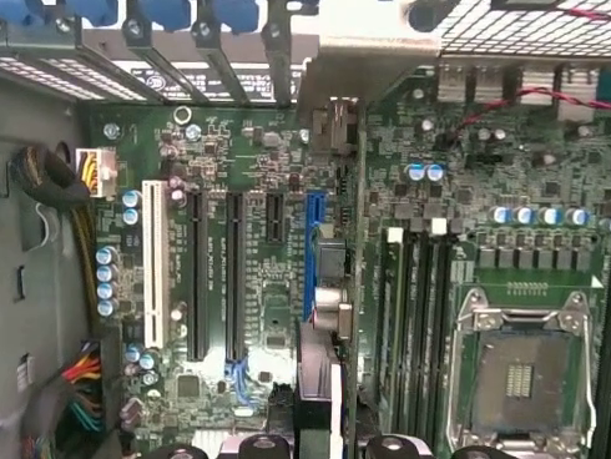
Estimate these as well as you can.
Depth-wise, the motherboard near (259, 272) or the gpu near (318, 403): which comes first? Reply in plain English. The gpu is the nearer one.
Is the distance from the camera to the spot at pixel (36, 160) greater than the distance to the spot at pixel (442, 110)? no
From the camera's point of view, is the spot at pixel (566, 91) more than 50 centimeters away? no
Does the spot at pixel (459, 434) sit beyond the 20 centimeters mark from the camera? yes
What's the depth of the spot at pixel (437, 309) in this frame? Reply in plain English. 26.2 centimeters.
